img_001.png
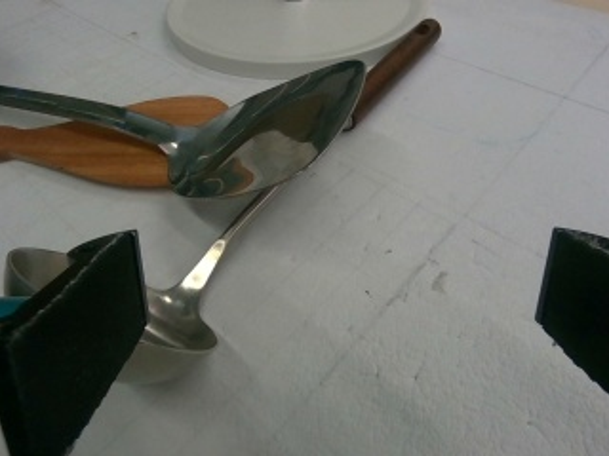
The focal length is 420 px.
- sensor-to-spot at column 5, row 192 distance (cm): 21.5
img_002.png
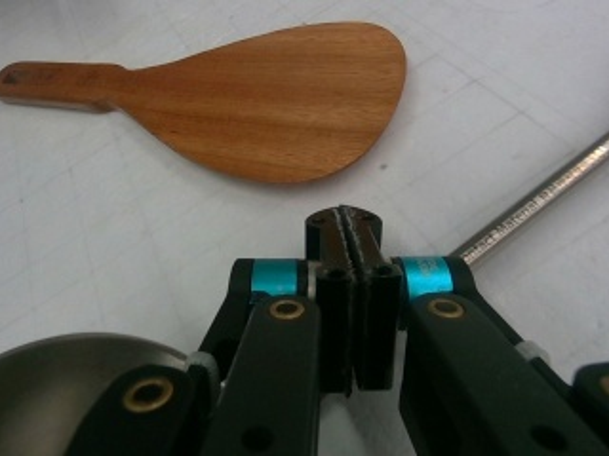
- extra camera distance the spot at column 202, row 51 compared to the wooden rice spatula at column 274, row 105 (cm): 3.1
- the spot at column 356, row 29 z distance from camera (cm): 15.1
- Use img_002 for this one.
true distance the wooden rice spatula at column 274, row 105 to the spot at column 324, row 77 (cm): 2.0
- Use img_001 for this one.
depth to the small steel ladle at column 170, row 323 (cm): 16.1
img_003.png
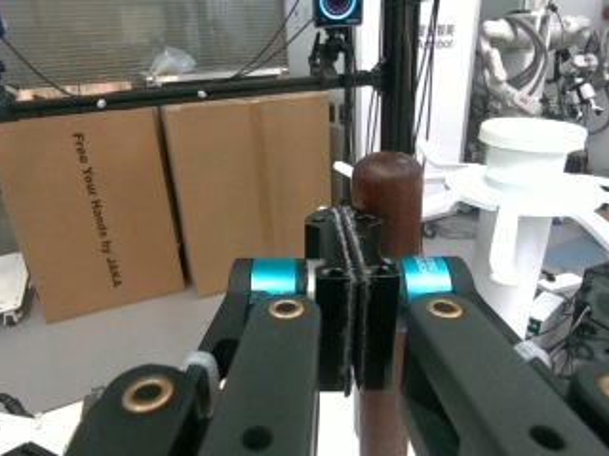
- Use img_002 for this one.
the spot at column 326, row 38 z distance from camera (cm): 15.4
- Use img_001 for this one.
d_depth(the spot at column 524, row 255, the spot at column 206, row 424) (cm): 3.8
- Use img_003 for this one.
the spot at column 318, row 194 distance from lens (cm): 213.4
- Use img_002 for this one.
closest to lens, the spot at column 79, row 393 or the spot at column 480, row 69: spot at column 79, row 393
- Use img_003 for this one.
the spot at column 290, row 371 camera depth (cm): 5.7
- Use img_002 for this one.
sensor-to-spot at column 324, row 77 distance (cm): 14.4
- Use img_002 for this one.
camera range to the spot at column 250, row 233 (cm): 12.9
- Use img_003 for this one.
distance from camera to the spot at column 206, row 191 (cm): 187.2
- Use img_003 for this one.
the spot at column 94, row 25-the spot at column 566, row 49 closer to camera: spot at column 94, row 25
